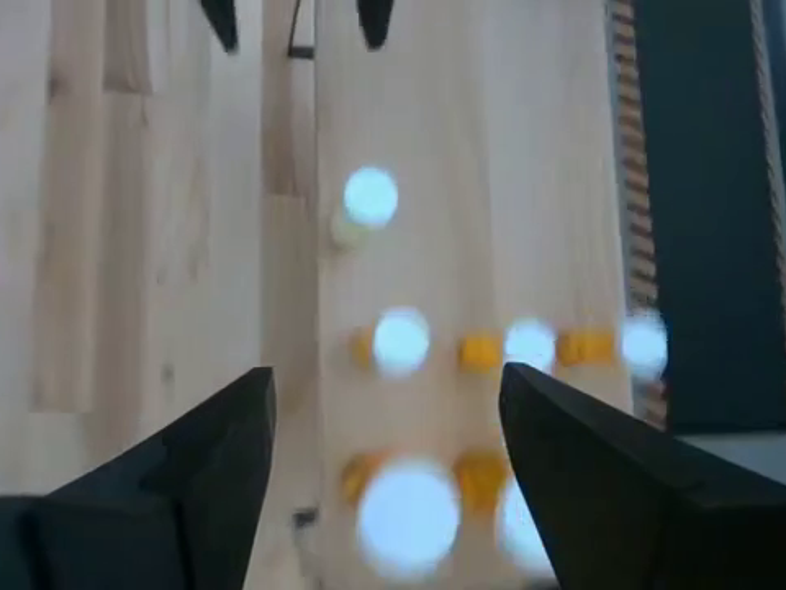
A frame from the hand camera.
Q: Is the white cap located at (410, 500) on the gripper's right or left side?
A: Confirmed: right.
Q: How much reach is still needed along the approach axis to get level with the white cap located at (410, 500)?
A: The white cap located at (410, 500): 9.0 centimeters.
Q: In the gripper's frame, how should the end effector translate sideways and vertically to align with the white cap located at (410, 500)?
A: Shift 2.1 centimeters right and 10.9 centimeters down.
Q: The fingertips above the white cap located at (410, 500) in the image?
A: Yes.
